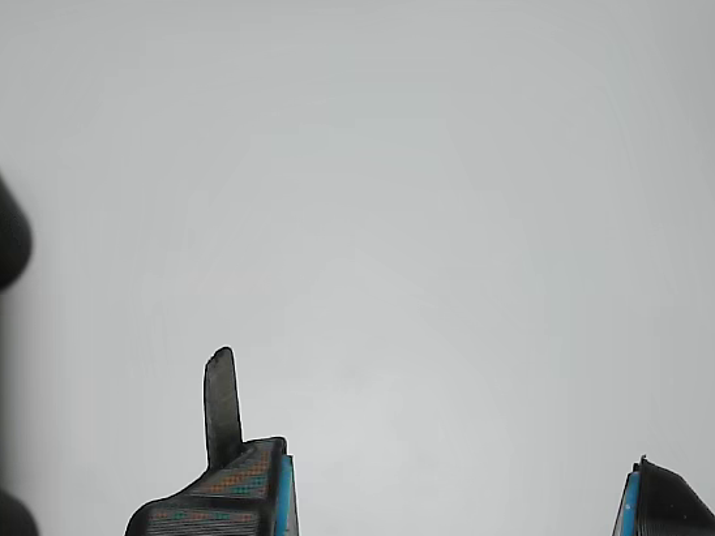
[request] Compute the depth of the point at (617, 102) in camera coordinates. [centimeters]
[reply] 34.6 cm or so.
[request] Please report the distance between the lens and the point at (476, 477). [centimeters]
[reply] The camera is 28.0 cm from the point at (476, 477).
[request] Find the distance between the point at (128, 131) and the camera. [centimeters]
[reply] About 34.5 cm.
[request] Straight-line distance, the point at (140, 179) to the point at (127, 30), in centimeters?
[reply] Close to 8.2 cm.
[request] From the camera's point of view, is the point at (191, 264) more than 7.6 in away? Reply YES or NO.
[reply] YES
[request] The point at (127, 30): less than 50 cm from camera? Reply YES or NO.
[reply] YES
